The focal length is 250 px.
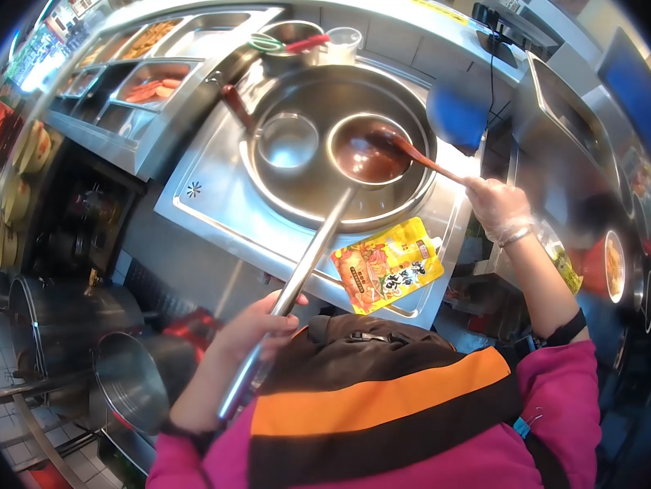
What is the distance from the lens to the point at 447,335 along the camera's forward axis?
43.68 inches

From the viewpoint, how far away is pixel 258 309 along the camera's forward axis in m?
0.301

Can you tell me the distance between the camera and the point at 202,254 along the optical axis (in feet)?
3.749

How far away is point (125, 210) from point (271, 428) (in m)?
1.515

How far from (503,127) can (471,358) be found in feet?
2.308

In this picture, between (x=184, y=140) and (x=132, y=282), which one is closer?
(x=184, y=140)

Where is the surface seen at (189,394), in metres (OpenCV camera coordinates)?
(-0.184, 0.196, 0.252)

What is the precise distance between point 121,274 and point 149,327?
0.410m

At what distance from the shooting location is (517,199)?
26.9 centimetres

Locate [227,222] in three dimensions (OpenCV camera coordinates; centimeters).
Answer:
(-19.6, -4.5, 47.4)

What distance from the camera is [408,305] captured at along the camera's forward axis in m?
0.441

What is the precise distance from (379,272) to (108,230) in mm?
1509

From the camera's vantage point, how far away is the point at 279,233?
47.4 centimetres

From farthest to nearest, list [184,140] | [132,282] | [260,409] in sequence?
[132,282], [184,140], [260,409]

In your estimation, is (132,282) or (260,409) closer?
(260,409)

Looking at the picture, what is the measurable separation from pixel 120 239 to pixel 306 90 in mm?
1420

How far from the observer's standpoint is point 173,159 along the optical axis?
0.528m

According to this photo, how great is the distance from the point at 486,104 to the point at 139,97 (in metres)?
0.994

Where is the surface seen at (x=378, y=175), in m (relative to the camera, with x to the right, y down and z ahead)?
(0.110, -0.145, 0.501)

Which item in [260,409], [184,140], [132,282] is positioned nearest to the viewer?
[260,409]

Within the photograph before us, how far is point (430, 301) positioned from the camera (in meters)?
0.440

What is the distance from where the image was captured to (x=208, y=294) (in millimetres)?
1206
